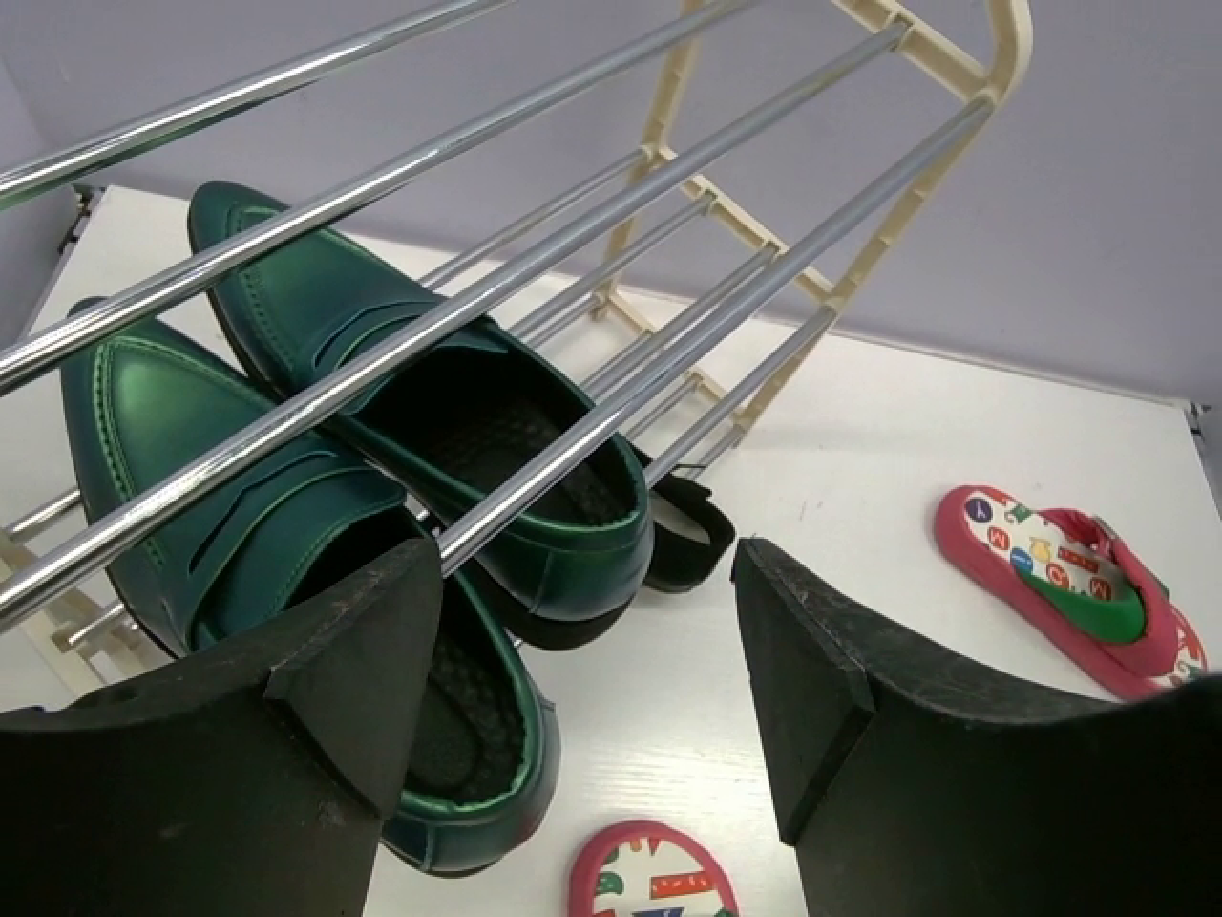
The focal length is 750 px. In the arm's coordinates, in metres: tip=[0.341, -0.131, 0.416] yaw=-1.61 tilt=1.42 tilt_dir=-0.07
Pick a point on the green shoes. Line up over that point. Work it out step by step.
Green shoes: pixel (440, 411)
Where the gripper would land: (516, 686)
Offset right in the picture ~ -0.038 m
Offset up in the picture ~ 0.128 m
Picture right, in the arm's axes = (cos(yaw), sin(yaw)) = (cos(-1.61), sin(-1.61)) = (-0.039, -0.999)
Picture up, in the arm's axes = (-sin(yaw), cos(yaw)) = (0.999, -0.039)
Move = offset right * picture right + offset up * picture up = -0.038 * (-0.039, -0.999) + 0.128 * (0.999, -0.039) = (0.129, 0.033) m
Goal = tip + move = (0.341, -0.131) + (0.129, 0.033) = (0.470, -0.098) m
Distance to move = sqrt(0.129**2 + 0.033**2) = 0.133 m
Lined up before moving (within 0.02 m)? 0.133 >= 0.02, so no
